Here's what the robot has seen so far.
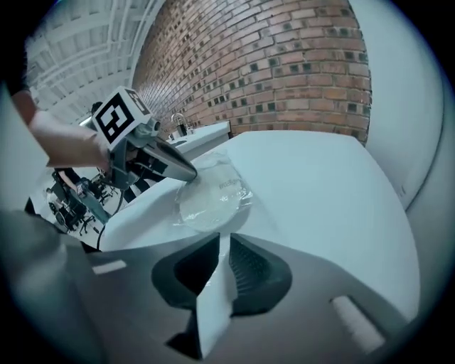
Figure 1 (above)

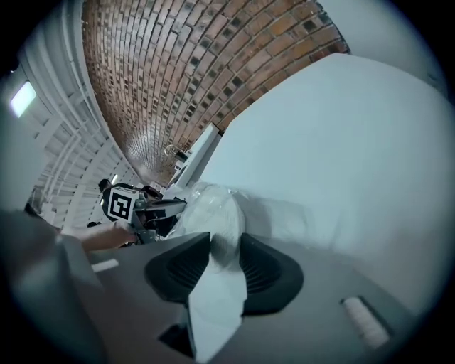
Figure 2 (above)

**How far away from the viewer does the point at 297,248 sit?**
2.7 inches.

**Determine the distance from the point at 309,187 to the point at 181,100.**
33.5 inches.

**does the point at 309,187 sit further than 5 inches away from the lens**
No.

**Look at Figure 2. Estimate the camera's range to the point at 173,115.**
29.4 inches.

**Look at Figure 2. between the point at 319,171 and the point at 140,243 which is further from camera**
The point at 140,243.

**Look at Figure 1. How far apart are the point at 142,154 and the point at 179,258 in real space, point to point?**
6.2 inches.

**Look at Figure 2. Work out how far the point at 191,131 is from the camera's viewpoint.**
33.9 inches.

